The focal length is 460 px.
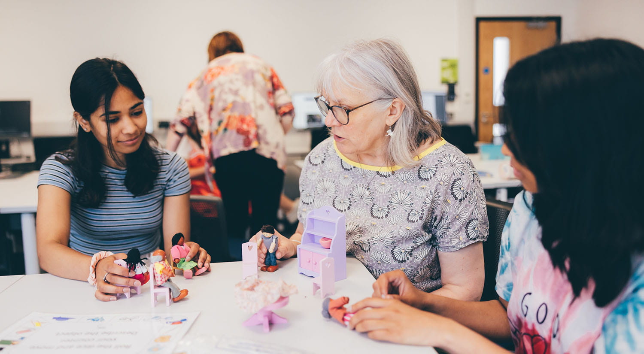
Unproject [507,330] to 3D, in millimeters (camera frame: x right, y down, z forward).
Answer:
(437, 362, 1071)

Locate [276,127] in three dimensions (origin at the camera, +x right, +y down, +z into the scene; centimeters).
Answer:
(-27, -30, 273)

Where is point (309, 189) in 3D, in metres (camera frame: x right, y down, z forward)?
(-0.04, 0.04, 1.55)

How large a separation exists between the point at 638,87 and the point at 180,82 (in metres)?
4.65

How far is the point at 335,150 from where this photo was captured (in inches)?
60.7

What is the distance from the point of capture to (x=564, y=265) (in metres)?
0.83

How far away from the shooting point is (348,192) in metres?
1.45

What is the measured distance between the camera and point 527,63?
786 millimetres

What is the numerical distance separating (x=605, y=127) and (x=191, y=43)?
4.68m

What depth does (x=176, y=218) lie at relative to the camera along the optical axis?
1.69 m

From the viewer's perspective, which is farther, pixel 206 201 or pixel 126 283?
pixel 206 201

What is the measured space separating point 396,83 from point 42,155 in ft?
11.9

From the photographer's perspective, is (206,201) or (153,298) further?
(206,201)

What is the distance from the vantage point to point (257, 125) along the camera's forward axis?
265cm

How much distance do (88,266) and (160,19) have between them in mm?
4109

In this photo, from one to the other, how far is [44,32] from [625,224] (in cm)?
517

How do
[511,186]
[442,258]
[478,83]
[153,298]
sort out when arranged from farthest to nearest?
[478,83] > [511,186] > [442,258] > [153,298]

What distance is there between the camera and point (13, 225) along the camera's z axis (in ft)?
8.82

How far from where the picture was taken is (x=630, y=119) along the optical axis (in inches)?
27.6

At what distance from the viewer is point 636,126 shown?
701mm

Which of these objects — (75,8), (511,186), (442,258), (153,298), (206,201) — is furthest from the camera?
(75,8)

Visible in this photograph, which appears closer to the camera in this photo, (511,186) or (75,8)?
(511,186)

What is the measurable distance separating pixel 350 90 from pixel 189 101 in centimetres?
161
